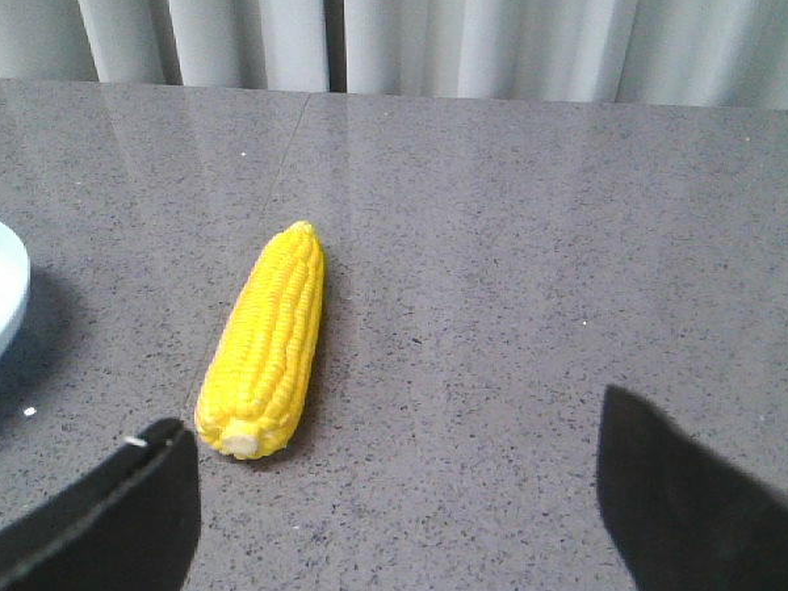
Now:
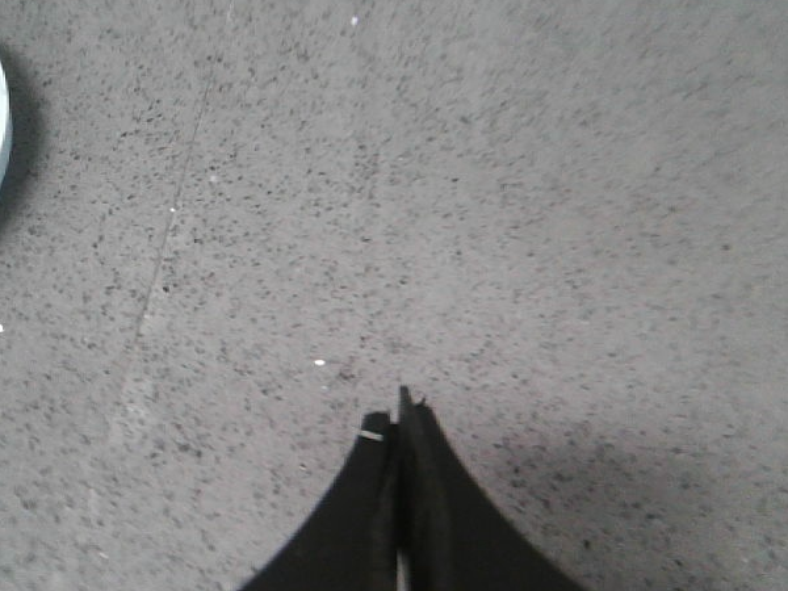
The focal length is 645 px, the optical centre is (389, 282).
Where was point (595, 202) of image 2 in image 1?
[523, 395]
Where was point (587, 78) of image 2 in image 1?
[511, 308]
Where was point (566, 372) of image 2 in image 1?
[508, 528]
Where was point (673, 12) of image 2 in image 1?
[572, 264]
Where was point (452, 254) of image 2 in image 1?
[409, 436]
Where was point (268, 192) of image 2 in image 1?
hidden
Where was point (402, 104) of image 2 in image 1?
[369, 328]
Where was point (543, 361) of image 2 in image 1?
[487, 520]
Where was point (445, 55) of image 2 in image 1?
[402, 295]
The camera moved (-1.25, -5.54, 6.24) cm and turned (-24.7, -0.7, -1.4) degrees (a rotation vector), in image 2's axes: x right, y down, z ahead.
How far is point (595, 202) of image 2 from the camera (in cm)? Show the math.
Same point in image 1: (523, 395)
Lens distortion: small
Without the rotation = (523, 395) rotated by (24.7, 0.7, 1.4) degrees = (534, 115)
Shift in y = 115 − 202 = -87 px
Pixels from centre = 115 − 282 = -167 px
Depth = (focal length × move down − pixels from centre × move ahead) ÷ shift = (645 × (-5.54) − (-167) × 6.24) ÷ (-87) = (-3573.3 − (-1042.08)) ÷ (-87) = -2531.22 ÷ (-87) = 29.1 cm
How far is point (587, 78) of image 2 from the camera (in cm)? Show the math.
Same point in image 1: (511, 308)
Lens distortion: small
Without the rotation = (511, 308) rotated by (24.7, 0.7, 1.4) degrees = (532, 19)
Shift in y = 19 − 78 = -59 px
Pixels from centre = 19 − 282 = -263 px
Depth = (focal length × move down − pixels from centre × move ahead) ÷ shift = (645 × (-5.54) − (-263) × 6.24) ÷ (-59) = (-3573.3 − (-1641.12)) ÷ (-59) = -1932.18 ÷ (-59) = 32.7 cm
